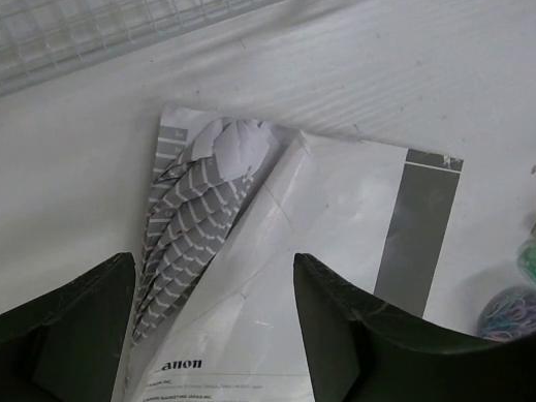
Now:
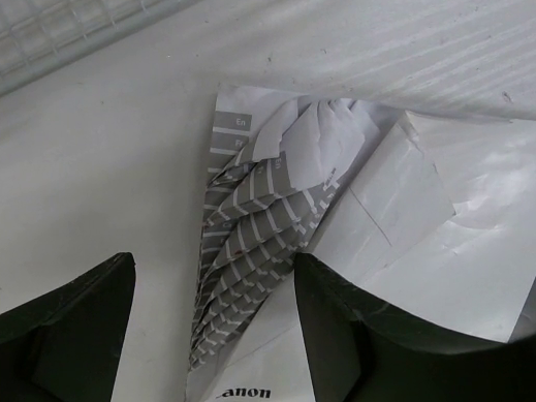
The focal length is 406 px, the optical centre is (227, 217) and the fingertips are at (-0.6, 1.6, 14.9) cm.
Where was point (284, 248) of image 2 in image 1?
[215, 226]
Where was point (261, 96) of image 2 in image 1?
[194, 116]
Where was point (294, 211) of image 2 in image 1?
[222, 196]
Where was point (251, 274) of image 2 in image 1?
[189, 250]
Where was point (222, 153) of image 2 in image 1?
[165, 157]
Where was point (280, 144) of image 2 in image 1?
[212, 147]
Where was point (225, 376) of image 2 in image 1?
[165, 350]
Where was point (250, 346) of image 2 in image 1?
[187, 319]
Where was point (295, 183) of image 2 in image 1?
[223, 175]
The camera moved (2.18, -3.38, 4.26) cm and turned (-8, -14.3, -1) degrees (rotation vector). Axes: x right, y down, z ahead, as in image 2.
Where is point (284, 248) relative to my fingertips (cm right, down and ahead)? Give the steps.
In image 1: (215, 226)
Lens distortion: small
Without the rotation = (215, 226) rotated by (8, 14.3, 1) degrees = (319, 169)
Disparity in y = 169 - 248 = -79 px
Pixels from centre = 169 - 217 = -48 px
Depth = (focal length · move down - pixels from centre · move ahead) / disparity = (406 · (-3.38) - (-48) · 4.26) / (-79) = (-1372.28 - (-204.48)) / (-79) = -1167.8 / (-79) = 14.8 cm
Right of the camera = (x - centre x) · depth / focal length = (284 - 227) · 14.8 / 406 = 2.1 cm
Down from the camera = (y - centre y) · depth / focal length = (248 - 217) · 14.8 / 406 = 1.1 cm
From the fingertips = (right, down, depth) - fingertips = (2.1, 1.1, 14.8) - (-0.6, 1.6, 14.9) = (2.7, -0.5, -0.1) cm
Would the fingertips close on that exact spot? maybe
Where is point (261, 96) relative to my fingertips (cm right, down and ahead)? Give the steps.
In image 1: (194, 116)
Lens distortion: small
Without the rotation = (194, 116) rotated by (8, 14.3, 1) degrees = (299, 52)
Disparity in y = 52 - 96 = -44 px
Pixels from centre = 52 - 217 = -165 px
Depth = (focal length · move down - pixels from centre · move ahead) / disparity = (406 · (-3.38) - (-165) · 4.26) / (-44) = (-1372.28 - (-702.9)) / (-44) = -669.38 / (-44) = 15.2 cm
Right of the camera = (x - centre x) · depth / focal length = (261 - 227) · 15.2 / 406 = 1.3 cm
Down from the camera = (y - centre y) · depth / focal length = (96 - 217) · 15.2 / 406 = -4.5 cm
From the fingertips = (right, down, depth) - fingertips = (1.3, -4.5, 15.2) - (-0.6, 1.6, 14.9) = (1.9, -6.1, 0.3) cm
Would the fingertips close on that exact spot? no
